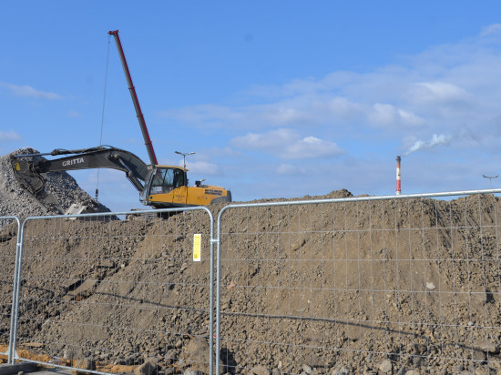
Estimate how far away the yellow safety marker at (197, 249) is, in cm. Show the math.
Opposite edges: (197, 233), (197, 262)
Actual span across the line of sight ≈ 33.6 cm
Span in pixels = 262 − 233 = 29 px
Focal length ≈ 600 px
Depth = focal length × actual span ÷ span in pixels = 600 × 33.6 ÷ 29 = 695.2 cm
